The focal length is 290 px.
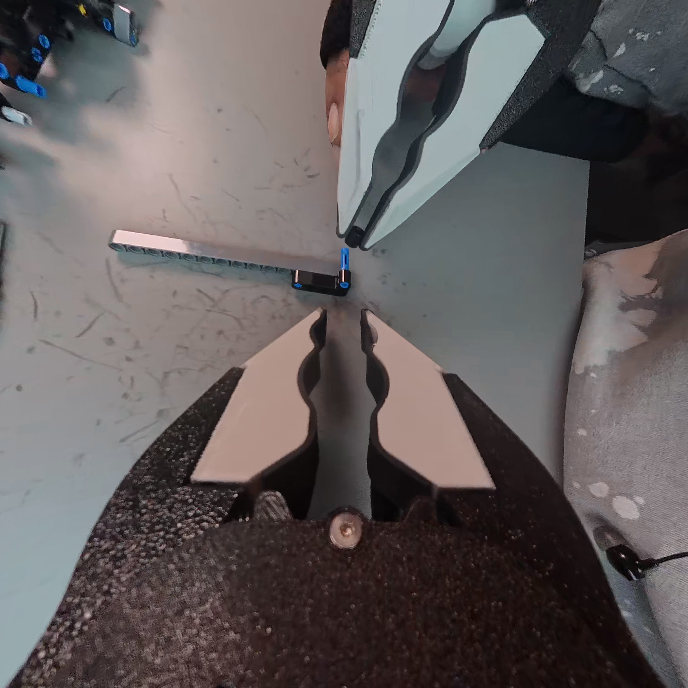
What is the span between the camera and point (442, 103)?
12.7 cm

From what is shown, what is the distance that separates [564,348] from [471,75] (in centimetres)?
17.1

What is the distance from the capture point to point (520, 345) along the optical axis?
0.625 ft

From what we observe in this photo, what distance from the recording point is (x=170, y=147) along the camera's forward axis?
6.39 inches

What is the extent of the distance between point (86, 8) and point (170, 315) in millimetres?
159

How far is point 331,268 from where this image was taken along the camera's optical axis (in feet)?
0.561

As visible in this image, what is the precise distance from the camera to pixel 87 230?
5.67 inches

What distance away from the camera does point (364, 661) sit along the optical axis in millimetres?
38

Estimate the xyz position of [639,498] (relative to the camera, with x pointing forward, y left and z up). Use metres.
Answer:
(0.142, -0.144, -0.075)

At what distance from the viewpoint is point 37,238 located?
0.138m

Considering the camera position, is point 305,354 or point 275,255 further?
point 275,255

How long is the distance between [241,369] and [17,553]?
0.123 m

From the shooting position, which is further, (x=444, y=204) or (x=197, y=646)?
(x=444, y=204)

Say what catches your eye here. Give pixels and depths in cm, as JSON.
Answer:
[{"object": "long grey beam", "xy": [208, 253], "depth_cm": 15.1}, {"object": "short black connector", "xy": [316, 281], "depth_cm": 15.8}, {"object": "blue pin", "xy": [345, 256], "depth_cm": 16.2}]

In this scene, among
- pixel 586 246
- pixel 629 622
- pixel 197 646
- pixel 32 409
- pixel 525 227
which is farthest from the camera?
pixel 586 246

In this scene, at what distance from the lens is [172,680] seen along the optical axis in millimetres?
37

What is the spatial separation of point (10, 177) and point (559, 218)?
1.107ft

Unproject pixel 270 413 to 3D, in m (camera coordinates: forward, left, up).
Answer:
(0.080, 0.020, -0.019)
